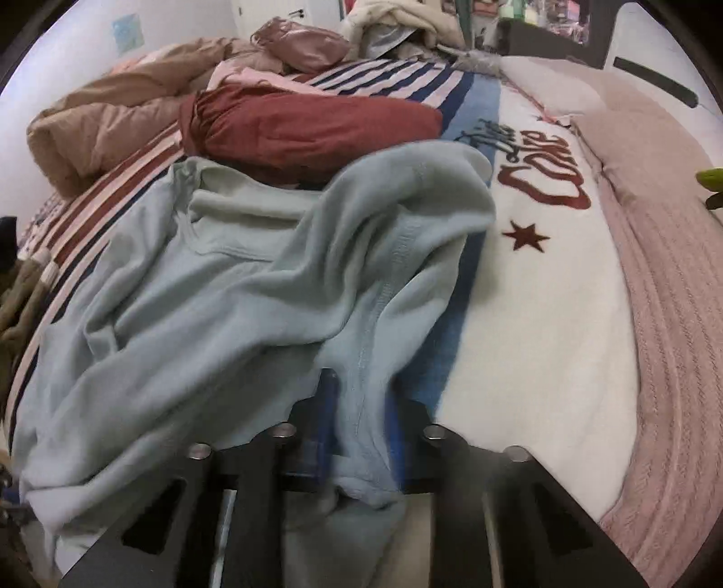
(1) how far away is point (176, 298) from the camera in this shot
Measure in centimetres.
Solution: 14.7 cm.
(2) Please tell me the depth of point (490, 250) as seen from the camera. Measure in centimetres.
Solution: 16.2 cm.
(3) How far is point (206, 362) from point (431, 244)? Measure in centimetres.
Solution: 11.6 cm.
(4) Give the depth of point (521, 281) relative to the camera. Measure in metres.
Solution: 0.146 m.
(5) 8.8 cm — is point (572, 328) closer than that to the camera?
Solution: No.
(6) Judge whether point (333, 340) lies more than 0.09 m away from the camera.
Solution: Yes.
